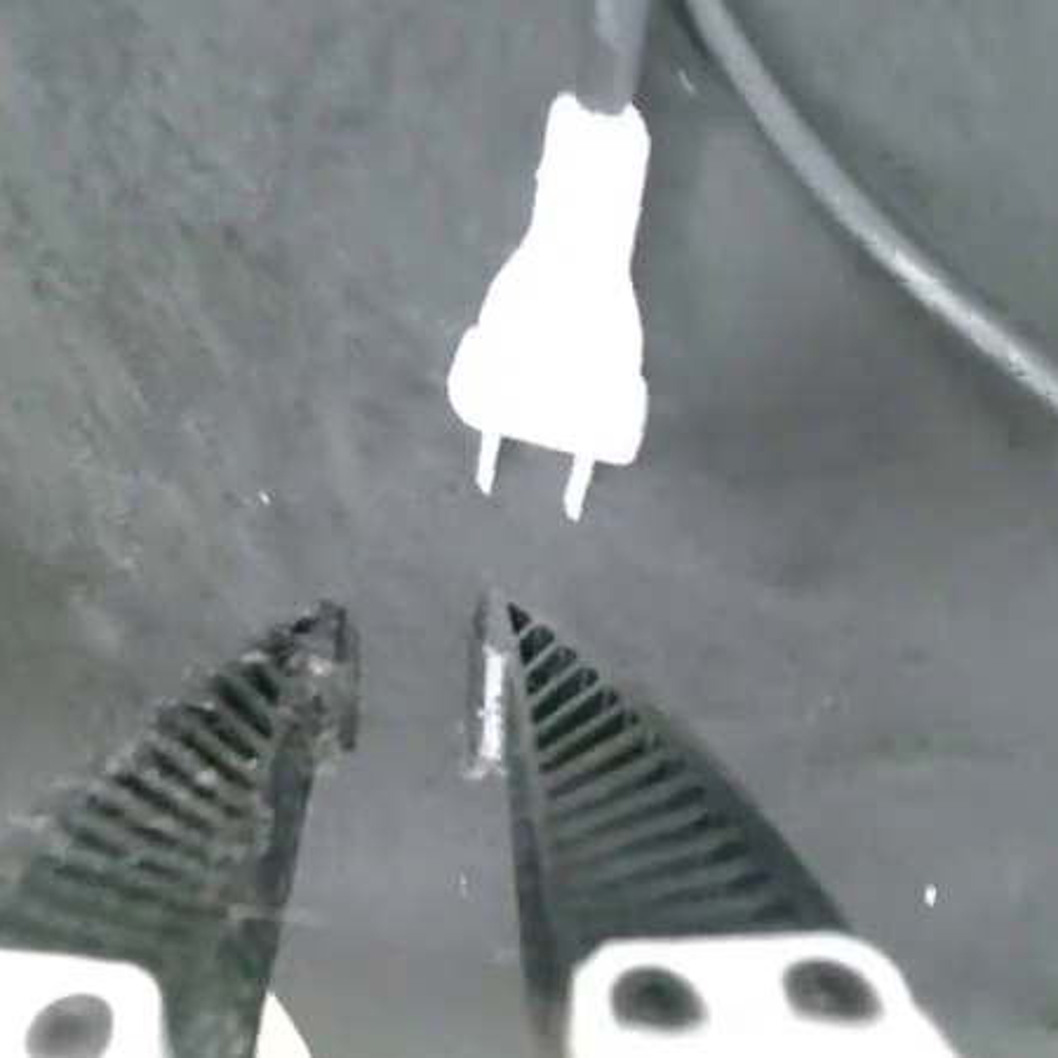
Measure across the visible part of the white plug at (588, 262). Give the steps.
True size ~ 4.4 cm
Opposite edges: (534, 443), (634, 109)
Size in pixels = sqrt((634 - 534)**2 + (443 - 109)**2) = 349 px
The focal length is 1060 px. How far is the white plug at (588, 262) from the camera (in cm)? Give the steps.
Depth = focal length * true size / size in pixels = 1060 * 4.4 / 349 = 13.4 cm
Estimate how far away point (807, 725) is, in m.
0.18
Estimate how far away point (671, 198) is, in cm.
13.0
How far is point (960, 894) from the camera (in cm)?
19.8
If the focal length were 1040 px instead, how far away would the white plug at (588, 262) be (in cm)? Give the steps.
Depth = focal length * true size / size in pixels = 1040 * 4.4 / 349 = 13.1 cm
